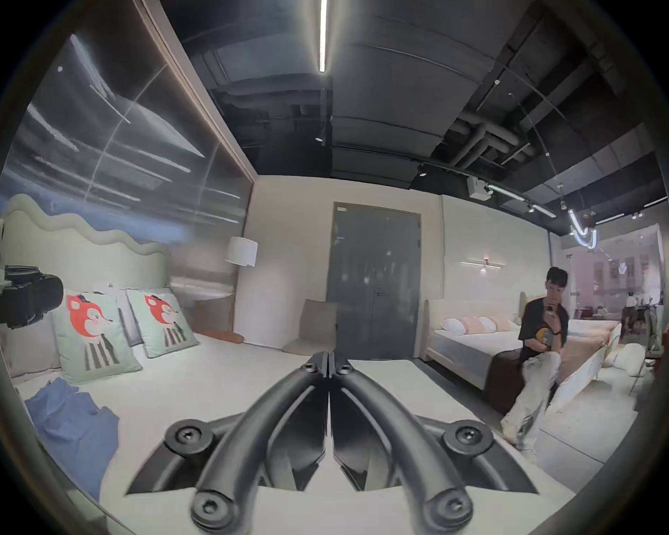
1. What's the depth to the spot at pixel (x=286, y=164)?
Roughly 3.10 m.
2. what is distance of the spot at pixel (x=323, y=95) to the camera
It's roughly 1.44 m from the lens.
3. What's the range from the camera to the spot at pixel (x=364, y=352)?
2.78 m.
4. What's nearer the camera in this picture, the spot at pixel (x=489, y=354) or the spot at pixel (x=314, y=194)?
I'd say the spot at pixel (x=489, y=354).
5. How far is the spot at pixel (x=273, y=244) from me, looking through this camera?
The camera is 2.91 m from the spot at pixel (x=273, y=244).
6. In the actual world, the spot at pixel (x=364, y=352) is how far from the spot at pixel (x=489, y=354)?
Roughly 1.79 m.
